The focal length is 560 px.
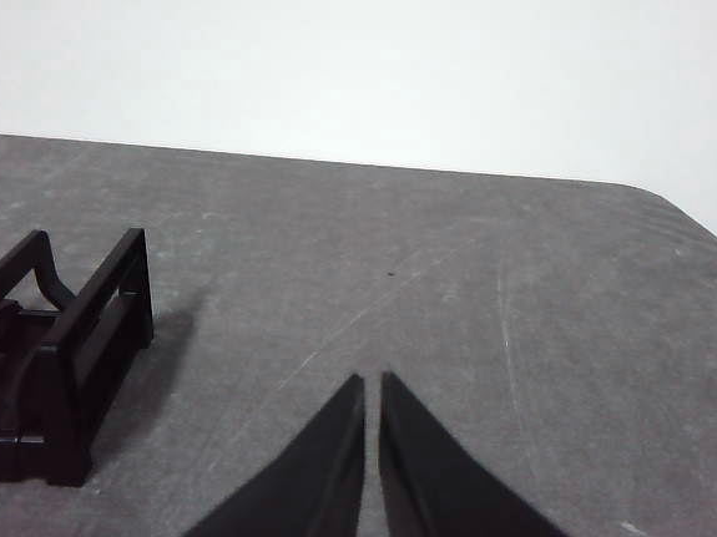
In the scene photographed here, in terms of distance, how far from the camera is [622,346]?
0.411 meters

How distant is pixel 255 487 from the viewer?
0.079 metres

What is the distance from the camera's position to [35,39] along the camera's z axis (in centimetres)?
65.4

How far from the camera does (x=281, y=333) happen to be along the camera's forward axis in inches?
15.22

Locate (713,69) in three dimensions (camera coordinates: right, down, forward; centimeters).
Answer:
(43.5, -24.5, 67.7)

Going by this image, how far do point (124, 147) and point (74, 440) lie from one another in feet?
1.727

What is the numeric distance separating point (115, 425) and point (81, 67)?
527 mm

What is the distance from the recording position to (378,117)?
2.298 ft

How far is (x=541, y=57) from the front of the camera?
0.671 meters

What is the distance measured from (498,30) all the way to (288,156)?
29.6cm

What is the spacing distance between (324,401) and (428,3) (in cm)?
50.5

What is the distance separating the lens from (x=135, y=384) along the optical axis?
1.082ft

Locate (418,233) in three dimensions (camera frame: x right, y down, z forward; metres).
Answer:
(0.060, -0.035, 0.558)

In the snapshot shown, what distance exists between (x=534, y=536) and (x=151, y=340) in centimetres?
33.8

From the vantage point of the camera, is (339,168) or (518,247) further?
(339,168)

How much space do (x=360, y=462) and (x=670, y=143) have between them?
2.489 ft

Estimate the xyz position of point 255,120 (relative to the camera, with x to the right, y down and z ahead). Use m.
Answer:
(-0.129, -0.185, 0.700)

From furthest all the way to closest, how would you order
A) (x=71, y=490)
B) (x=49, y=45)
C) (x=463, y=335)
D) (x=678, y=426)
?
(x=49, y=45) > (x=463, y=335) > (x=678, y=426) > (x=71, y=490)

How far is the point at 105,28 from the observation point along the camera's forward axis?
2.130 ft

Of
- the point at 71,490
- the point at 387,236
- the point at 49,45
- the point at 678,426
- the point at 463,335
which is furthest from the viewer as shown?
the point at 49,45

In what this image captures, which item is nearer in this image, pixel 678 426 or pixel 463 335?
pixel 678 426

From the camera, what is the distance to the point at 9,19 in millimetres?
642
